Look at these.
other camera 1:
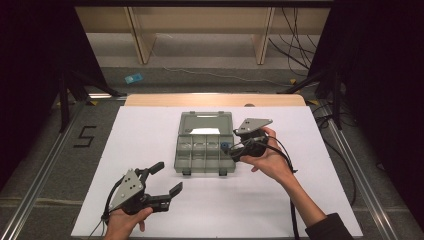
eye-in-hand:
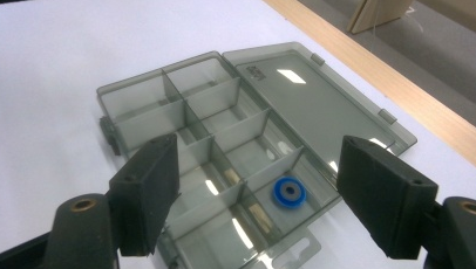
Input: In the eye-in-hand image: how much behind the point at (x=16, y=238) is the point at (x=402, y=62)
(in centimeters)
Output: 137.2 centimeters
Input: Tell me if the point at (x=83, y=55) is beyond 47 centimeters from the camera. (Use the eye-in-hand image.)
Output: nope
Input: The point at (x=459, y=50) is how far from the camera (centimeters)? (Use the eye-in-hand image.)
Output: 170.2 centimeters
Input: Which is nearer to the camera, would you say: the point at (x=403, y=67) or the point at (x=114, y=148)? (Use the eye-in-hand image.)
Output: the point at (x=114, y=148)
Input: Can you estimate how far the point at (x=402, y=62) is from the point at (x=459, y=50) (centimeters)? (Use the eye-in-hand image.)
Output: 50.5 centimeters
